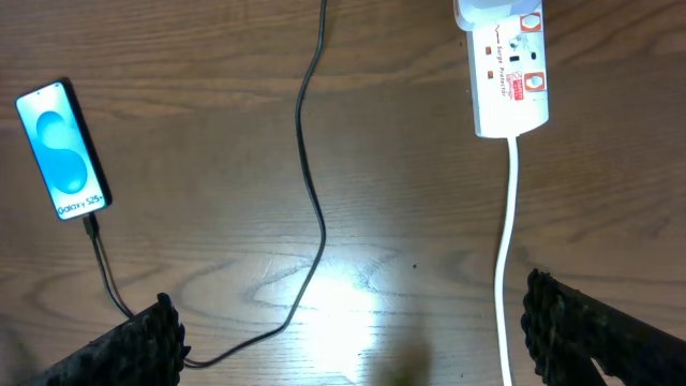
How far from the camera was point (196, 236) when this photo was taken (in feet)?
1.35

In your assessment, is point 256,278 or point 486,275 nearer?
point 486,275

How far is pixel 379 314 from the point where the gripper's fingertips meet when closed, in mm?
321

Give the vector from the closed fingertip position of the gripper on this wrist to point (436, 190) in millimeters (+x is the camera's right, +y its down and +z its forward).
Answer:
(103, -36, 274)

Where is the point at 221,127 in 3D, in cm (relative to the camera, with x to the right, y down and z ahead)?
(-13.3, -7.2, 39.1)

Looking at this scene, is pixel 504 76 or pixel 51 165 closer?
pixel 504 76

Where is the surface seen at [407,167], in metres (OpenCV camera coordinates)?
(0.072, -0.025, 0.370)

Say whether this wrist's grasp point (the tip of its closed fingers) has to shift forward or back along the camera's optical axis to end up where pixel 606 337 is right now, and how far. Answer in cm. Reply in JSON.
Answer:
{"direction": "back", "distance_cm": 2.8}

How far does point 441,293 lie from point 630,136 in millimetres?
245

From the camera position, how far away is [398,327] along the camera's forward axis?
394mm

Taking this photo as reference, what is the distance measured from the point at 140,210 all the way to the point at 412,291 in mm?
334

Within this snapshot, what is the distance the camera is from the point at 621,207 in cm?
34.7

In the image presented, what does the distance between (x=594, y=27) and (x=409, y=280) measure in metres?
0.31

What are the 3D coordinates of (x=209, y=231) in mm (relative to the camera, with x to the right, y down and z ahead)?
(-154, 47, 409)

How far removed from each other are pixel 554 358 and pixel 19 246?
23.35 inches

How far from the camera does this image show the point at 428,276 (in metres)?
0.38

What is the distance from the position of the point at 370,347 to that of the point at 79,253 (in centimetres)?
38.1

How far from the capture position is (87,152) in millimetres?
406

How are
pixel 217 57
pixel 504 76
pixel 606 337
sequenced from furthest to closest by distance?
pixel 217 57
pixel 504 76
pixel 606 337

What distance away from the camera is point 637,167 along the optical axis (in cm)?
34.1

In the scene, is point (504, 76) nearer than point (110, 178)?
Yes

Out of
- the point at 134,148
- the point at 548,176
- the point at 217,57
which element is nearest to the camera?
the point at 548,176

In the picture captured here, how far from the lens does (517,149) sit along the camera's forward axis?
1.159ft

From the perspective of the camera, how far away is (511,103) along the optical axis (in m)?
0.33

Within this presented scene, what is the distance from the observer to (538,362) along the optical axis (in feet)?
0.29

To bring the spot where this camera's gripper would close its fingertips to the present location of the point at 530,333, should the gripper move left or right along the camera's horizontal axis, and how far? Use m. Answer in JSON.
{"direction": "right", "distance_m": 0.051}

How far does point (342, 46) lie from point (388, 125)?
0.10m
